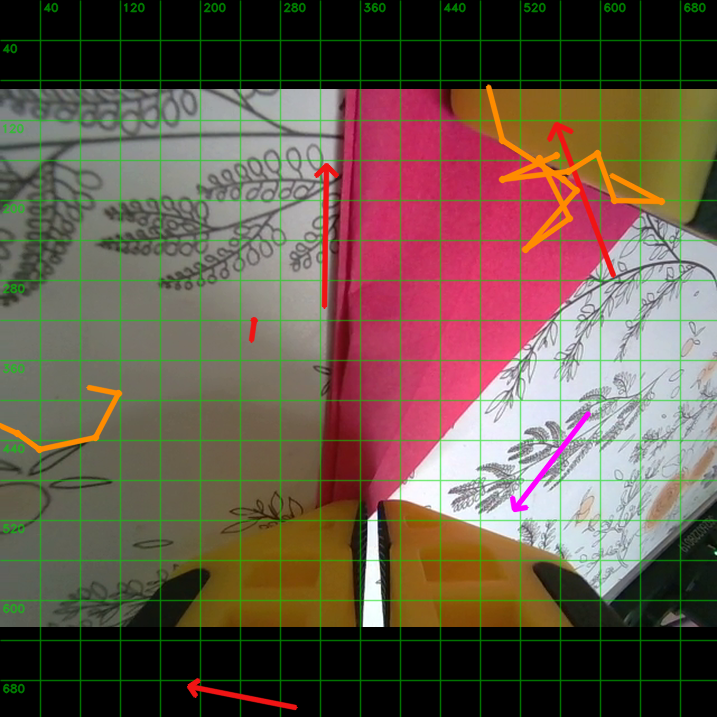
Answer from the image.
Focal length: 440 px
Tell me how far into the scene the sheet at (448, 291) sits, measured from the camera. Around 8.5 centimetres.
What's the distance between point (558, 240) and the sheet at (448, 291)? Around 3.3 centimetres.
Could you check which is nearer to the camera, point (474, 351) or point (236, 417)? Point (236, 417).
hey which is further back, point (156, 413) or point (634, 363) Point (634, 363).
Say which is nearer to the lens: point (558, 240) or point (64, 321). Point (64, 321).
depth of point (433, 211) Around 7.5 centimetres.
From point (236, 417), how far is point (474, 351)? Around 5.4 centimetres.
